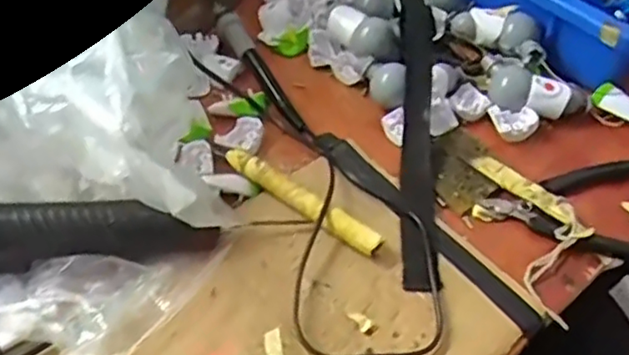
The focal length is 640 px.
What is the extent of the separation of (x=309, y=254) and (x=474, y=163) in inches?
5.86

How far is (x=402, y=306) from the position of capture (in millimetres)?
406

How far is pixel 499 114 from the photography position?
50.6 centimetres

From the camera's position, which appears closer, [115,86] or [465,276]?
[115,86]

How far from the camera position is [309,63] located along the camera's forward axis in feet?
1.845

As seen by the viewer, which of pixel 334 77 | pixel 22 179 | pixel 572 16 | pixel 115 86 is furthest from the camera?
pixel 334 77

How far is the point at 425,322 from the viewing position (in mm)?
397

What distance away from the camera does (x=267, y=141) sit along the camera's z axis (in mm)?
497

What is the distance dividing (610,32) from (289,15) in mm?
264

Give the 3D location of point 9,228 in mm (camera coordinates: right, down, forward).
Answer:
(-185, 31, 390)

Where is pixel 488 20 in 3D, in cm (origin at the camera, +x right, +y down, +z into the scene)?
(14.4, -13.0, 53.1)

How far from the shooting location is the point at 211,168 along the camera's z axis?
1.541ft

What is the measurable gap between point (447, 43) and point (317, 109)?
0.438 ft

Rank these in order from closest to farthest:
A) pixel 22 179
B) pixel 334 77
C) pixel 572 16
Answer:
1. pixel 22 179
2. pixel 572 16
3. pixel 334 77

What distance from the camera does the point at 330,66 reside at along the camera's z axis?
552mm

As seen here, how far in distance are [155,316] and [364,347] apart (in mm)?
127

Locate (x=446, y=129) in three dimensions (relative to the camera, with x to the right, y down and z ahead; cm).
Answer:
(10.3, -3.8, 49.9)

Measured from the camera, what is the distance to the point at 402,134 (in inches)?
19.23

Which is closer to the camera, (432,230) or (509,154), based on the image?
(432,230)

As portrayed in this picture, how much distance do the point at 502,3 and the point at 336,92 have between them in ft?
0.518

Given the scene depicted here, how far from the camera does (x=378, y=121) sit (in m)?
0.511

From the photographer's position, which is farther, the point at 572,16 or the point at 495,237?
the point at 572,16

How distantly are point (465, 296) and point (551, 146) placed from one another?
0.165 meters
